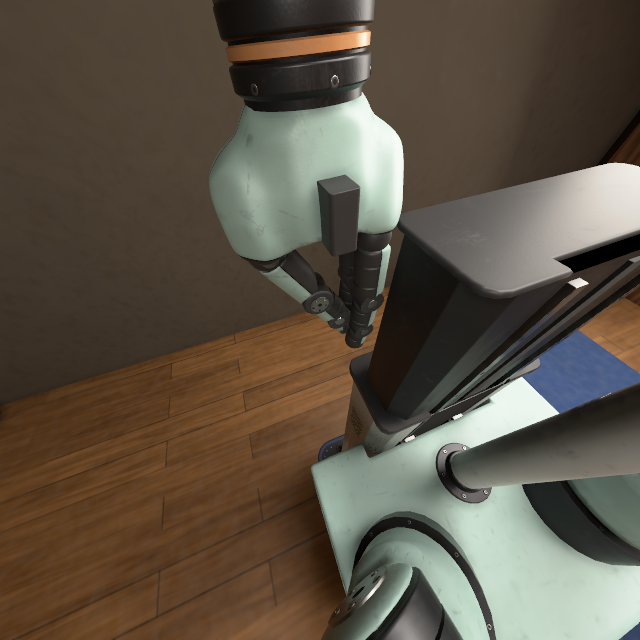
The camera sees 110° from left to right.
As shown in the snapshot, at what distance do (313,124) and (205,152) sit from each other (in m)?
1.097

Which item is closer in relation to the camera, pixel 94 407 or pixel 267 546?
pixel 267 546

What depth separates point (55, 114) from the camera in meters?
0.705

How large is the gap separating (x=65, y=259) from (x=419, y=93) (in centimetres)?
173.8

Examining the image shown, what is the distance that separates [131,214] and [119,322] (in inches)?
26.76

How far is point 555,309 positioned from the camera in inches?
5.81

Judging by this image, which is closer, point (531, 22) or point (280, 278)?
point (280, 278)

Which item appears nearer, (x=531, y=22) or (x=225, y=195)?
(x=225, y=195)

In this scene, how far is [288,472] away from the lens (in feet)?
3.719

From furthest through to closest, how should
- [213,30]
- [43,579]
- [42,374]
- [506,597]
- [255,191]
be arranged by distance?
[42,374]
[43,579]
[213,30]
[506,597]
[255,191]

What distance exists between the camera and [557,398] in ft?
4.257

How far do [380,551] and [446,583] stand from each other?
7.1 centimetres

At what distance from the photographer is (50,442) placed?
1274 mm

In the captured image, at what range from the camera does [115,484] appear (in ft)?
3.722

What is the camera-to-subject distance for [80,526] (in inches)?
40.87

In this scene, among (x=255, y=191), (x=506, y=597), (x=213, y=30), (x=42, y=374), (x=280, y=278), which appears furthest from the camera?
(x=42, y=374)

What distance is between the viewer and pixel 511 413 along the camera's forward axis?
46.0cm

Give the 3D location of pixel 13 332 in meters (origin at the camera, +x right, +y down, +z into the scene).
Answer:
(-1.549, 0.063, 1.133)

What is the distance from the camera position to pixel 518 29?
964 mm

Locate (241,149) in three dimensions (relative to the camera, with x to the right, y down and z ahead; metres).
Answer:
(-0.035, -0.077, 0.101)

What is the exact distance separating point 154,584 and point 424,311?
4.974ft

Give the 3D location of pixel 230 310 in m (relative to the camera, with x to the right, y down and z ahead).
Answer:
(-0.609, -0.065, 1.525)

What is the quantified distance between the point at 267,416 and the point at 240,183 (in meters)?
1.387
